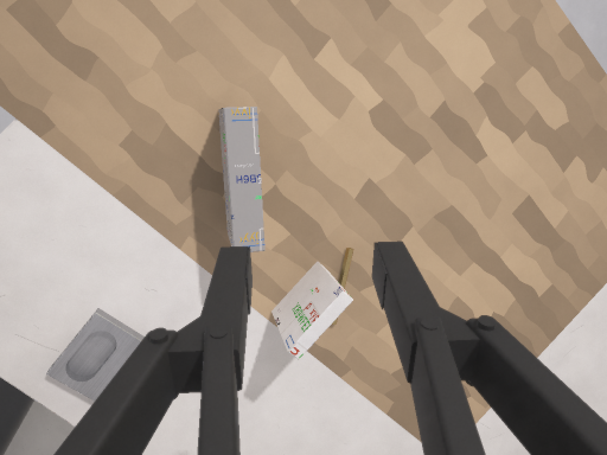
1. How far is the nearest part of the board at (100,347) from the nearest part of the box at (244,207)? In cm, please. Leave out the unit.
10.6
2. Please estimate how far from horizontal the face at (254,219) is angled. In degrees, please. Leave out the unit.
0
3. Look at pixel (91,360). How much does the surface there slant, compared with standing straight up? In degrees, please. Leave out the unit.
90
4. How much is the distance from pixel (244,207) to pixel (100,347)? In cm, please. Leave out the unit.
17.2
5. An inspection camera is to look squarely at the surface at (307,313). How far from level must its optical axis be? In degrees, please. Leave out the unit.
0
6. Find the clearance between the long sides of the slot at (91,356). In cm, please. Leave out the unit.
2.3
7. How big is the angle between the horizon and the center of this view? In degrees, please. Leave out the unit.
72
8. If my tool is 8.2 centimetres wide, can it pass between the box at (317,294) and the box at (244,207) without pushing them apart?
no
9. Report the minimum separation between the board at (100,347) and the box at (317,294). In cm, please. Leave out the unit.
10.0
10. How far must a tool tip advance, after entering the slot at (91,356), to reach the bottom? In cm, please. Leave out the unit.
0.9
